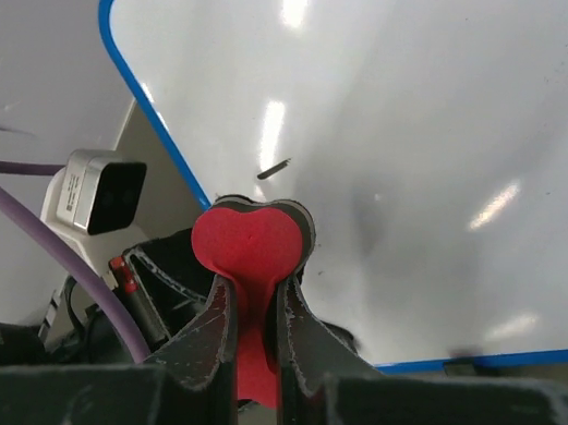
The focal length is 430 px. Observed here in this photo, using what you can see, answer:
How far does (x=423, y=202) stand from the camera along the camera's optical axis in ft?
0.535

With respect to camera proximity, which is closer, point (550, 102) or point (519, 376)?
point (550, 102)

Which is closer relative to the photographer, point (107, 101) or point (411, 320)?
point (411, 320)

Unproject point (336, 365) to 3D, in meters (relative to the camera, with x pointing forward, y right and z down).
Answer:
(0.081, 0.010, 0.029)

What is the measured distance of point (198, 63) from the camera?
0.527ft

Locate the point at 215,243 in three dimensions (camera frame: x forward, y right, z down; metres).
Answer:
(0.130, -0.021, 0.010)

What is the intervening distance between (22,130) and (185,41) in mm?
349

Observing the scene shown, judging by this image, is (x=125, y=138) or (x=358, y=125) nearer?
(x=358, y=125)

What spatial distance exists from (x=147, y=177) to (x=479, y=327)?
294 millimetres

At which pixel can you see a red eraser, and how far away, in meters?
(246, 246), 0.129 meters

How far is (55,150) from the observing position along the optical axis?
1.487 feet

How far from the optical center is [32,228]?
0.195 meters

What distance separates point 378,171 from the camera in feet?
0.531

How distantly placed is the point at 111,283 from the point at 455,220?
165 mm

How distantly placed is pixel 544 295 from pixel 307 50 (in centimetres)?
13.0

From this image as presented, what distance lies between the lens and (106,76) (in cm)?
45.0

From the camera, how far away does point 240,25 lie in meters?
0.148

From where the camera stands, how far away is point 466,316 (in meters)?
0.185
